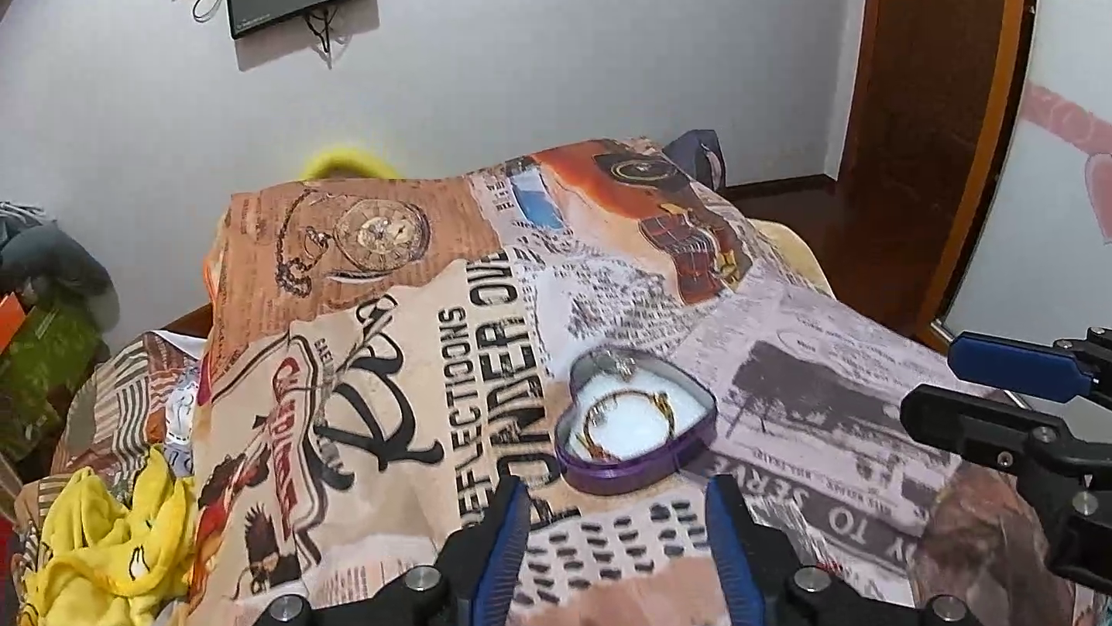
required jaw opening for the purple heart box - 3.6in
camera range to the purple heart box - 10.7in
